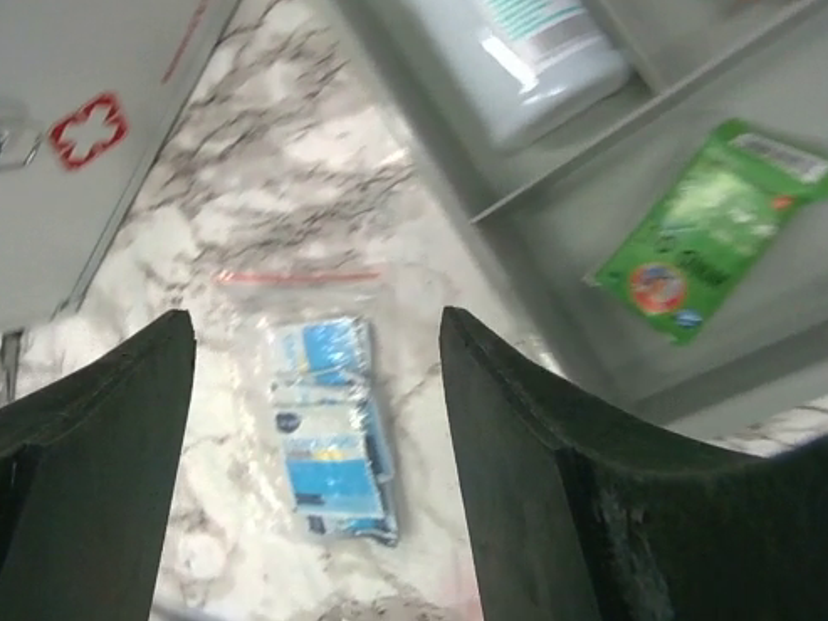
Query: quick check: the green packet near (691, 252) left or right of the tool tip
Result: right
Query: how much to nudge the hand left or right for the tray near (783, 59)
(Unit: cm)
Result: right: 13.5 cm
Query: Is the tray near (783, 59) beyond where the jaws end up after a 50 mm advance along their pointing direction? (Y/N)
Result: Y
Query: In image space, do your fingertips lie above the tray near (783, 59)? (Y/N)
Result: N
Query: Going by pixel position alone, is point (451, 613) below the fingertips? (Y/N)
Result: Y
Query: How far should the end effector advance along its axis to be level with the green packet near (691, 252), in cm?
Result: 3.6 cm
